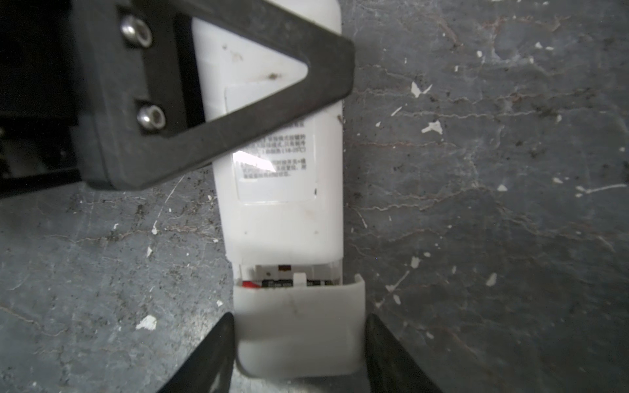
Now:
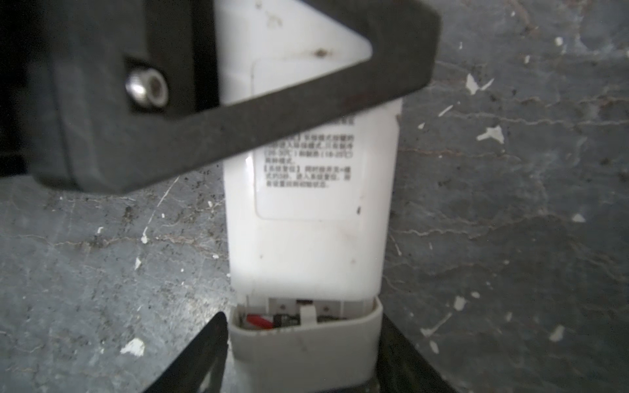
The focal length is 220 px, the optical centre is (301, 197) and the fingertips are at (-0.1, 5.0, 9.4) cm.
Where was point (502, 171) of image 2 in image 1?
[442, 156]
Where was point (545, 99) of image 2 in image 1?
[471, 98]
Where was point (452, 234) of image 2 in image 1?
[406, 207]
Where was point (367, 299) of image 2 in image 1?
[331, 262]
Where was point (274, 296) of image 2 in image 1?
[259, 263]
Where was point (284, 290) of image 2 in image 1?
[266, 258]
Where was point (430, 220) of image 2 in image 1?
[389, 197]
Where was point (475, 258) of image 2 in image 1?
[425, 225]
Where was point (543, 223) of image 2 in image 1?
[475, 194]
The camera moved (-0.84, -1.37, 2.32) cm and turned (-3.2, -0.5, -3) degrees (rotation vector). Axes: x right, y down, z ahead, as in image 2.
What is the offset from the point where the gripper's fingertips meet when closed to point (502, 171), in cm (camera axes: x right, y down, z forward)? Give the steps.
Match in image 1: (442, 156)
Lens distortion: small
With the camera's turn undone = (442, 156) rotated by (3.2, 0.5, 3) degrees = (449, 151)
Shift in x = 449 - 502 = -53 px
Pixels from centre = 449 - 301 = 148 px
Depth = (focal length * move right - pixels from centre * move ahead) / shift = (220 * (-0.84) - 148 * 2.32) / (-53) = (-184.8 - 343.36) / (-53) = -528.16 / (-53) = 10.0 cm
Right of the camera = (x - centre x) * depth / focal length = (502 - 301) * 10.0 / 220 = 9.1 cm
Down from the camera = (y - centre y) * depth / focal length = (171 - 197) * 10.0 / 220 = -1.2 cm
Offset = (right, down, depth) - fingertips = (9.1, -1.2, 10.0) - (-0.1, 5.0, 9.4) = (9.2, -6.2, 0.6) cm
Would closing now pinch that exact spot? no
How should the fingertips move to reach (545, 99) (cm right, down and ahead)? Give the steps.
Match in image 1: (471, 98)
Lens distortion: small
With the camera's turn undone = (471, 98) rotated by (3.2, 0.5, 3) degrees = (484, 92)
Shift in x = 484 - 545 = -61 px
Pixels from centre = 484 - 301 = 183 px
Depth = (focal length * move right - pixels from centre * move ahead) / shift = (220 * (-0.84) - 183 * 2.32) / (-61) = (-184.8 - 424.56) / (-61) = -609.36 / (-61) = 10.0 cm
Right of the camera ~ 11.1 cm
Down from the camera ~ -4.2 cm
Offset = (right, down, depth) - fingertips = (11.1, -4.2, 10.0) - (-0.1, 5.0, 9.4) = (11.2, -9.2, 0.6) cm
Would closing now pinch that exact spot? no
